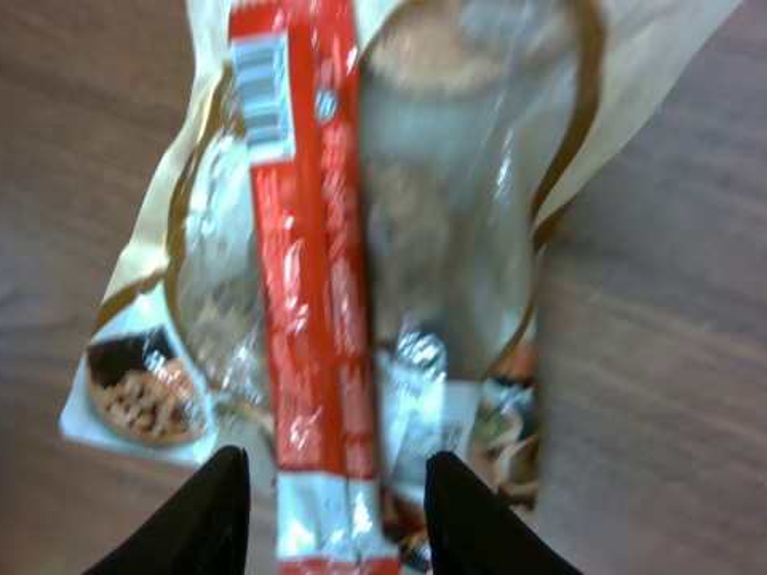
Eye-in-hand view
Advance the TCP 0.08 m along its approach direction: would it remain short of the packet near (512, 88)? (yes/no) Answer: No
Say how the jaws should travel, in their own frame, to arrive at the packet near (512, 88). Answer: 3.9 cm right, 6.3 cm up and 5.5 cm forward
